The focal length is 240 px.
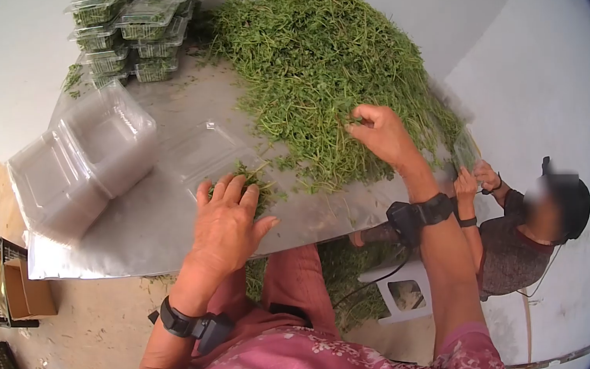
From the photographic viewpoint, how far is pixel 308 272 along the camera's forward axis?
1.709ft

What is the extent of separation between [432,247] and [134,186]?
49.2 cm

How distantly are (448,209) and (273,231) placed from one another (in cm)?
28.0

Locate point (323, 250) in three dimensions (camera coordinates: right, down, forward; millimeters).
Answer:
(146, 335, 1179)

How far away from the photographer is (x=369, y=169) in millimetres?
521

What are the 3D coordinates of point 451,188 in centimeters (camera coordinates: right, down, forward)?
(50.0, 1.3, 64.5)

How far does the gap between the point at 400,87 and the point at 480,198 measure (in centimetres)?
135.4

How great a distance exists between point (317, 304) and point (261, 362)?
245 millimetres

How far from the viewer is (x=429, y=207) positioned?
292 millimetres

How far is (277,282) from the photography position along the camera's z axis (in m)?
0.54

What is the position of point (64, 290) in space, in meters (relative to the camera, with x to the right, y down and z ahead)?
(-1.200, 0.570, 0.715)

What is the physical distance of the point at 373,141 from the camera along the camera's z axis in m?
0.31

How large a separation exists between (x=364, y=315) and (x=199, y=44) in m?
1.43

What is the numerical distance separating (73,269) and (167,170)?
24.7 cm

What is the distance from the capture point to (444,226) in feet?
0.96

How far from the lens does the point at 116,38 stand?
1.005 feet

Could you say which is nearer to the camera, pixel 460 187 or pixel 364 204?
pixel 364 204

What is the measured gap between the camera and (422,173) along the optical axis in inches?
11.48

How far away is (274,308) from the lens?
0.49m
